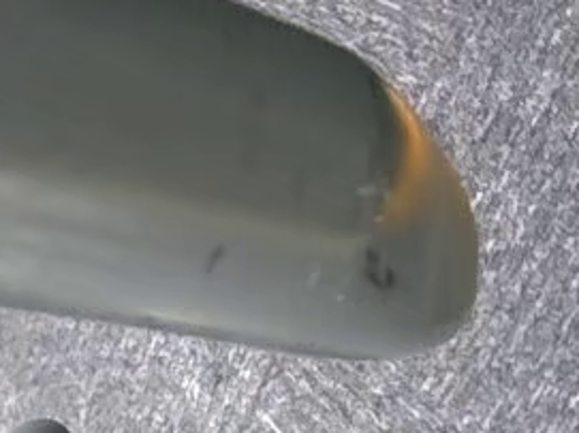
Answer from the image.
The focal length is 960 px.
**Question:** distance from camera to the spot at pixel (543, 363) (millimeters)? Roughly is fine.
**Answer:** 520

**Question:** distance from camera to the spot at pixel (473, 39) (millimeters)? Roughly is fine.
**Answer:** 555

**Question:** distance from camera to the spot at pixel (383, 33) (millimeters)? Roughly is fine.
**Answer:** 592

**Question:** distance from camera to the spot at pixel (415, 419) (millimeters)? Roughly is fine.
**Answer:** 562

